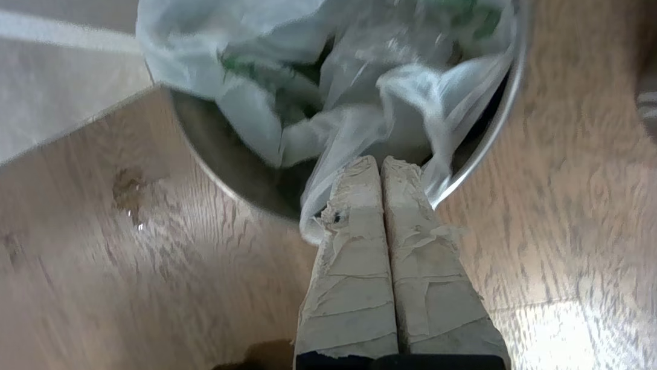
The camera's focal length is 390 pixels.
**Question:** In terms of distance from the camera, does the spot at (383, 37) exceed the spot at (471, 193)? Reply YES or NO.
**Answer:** NO

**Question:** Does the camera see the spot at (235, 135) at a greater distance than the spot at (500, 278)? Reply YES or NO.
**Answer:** NO

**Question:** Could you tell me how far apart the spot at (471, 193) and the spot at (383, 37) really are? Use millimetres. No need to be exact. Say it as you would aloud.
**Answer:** Two hundred ninety-two millimetres

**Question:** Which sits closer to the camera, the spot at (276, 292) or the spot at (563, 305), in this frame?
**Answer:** The spot at (563, 305)

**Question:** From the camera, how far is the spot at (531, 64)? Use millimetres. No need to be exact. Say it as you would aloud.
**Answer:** Four hundred twenty-two millimetres

